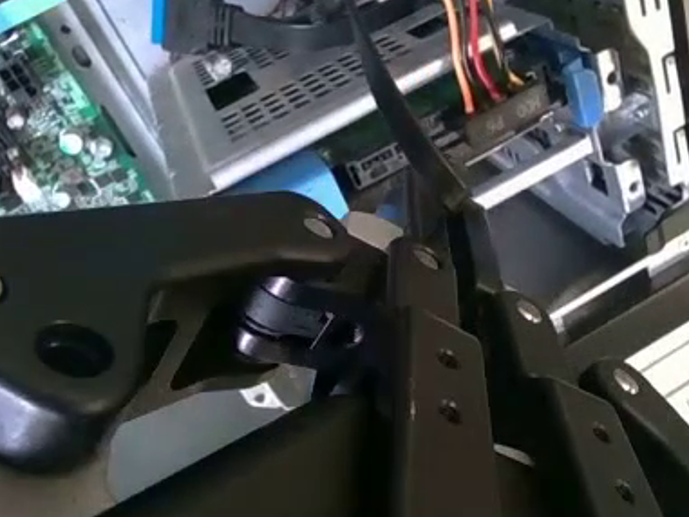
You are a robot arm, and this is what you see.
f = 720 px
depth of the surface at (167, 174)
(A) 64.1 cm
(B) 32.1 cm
B

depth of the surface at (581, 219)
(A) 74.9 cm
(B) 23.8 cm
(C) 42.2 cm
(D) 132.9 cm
B

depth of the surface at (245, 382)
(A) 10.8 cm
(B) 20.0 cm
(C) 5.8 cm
A

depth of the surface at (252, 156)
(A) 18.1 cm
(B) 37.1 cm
A

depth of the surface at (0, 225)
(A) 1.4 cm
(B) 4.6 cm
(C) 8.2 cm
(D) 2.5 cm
C

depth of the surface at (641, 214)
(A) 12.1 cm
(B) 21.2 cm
B

